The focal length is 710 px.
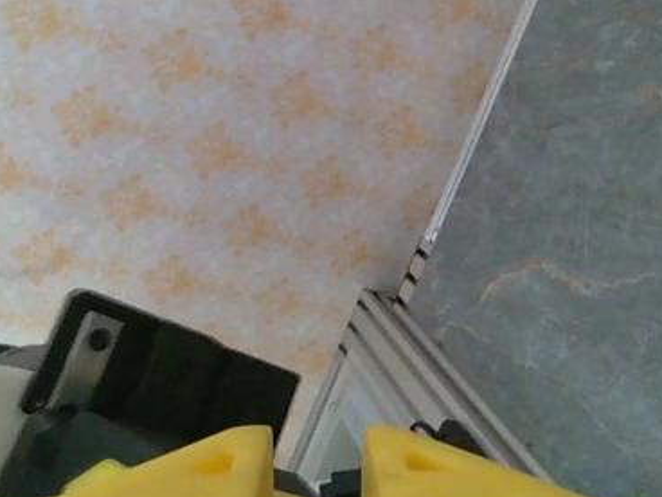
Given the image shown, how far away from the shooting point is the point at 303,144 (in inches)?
27.91

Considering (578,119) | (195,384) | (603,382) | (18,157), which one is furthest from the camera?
(18,157)

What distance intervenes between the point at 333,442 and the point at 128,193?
359 mm

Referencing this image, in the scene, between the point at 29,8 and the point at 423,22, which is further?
the point at 423,22

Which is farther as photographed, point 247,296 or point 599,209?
point 247,296

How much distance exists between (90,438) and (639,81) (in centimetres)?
48.4

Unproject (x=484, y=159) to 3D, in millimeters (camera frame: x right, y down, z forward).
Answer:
(143, -84, 657)

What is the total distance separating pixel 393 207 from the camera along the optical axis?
0.78 m

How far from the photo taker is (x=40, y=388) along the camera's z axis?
0.18 m

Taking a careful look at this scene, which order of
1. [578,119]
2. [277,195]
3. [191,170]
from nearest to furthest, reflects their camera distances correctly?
1. [578,119]
2. [191,170]
3. [277,195]

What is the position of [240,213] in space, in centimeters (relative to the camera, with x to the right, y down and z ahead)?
(-9.3, -3.6, 71.7)

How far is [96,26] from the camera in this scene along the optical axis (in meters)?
0.59

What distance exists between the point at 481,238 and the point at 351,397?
254 mm

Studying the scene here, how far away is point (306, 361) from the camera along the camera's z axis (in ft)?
2.71

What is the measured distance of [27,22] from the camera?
22.56 inches

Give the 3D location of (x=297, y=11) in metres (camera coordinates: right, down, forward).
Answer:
(-0.032, -0.224, 0.649)

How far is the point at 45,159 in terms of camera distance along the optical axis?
2.055 ft

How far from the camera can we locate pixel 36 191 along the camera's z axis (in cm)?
63.6

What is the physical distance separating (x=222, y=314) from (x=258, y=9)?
0.32m

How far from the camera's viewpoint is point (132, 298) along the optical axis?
28.16 inches

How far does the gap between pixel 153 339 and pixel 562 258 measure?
1.395 feet

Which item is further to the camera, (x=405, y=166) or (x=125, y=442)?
(x=405, y=166)

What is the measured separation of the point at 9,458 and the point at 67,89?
50.4 cm
